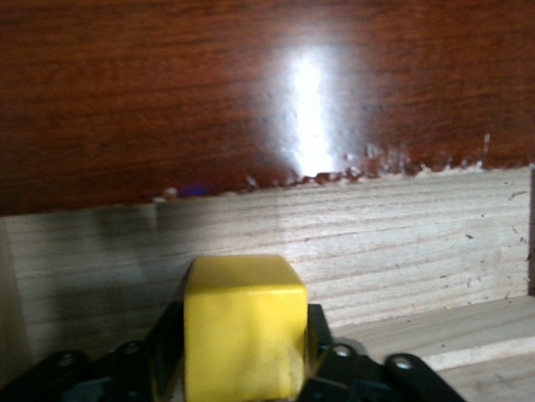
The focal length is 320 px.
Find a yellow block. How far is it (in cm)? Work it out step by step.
Position in the image: (246, 301)
Edge pixels: (185, 328), (305, 328)
Apparent size = 305 − 185 = 120 px
Real size ≈ 4.9 cm
Distance = focal length × real size ÷ apparent size = 320 × 4.9 ÷ 120 = 13.1 cm
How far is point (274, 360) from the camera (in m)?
0.135
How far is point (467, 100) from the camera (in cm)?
9.2
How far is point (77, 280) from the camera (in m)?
0.162
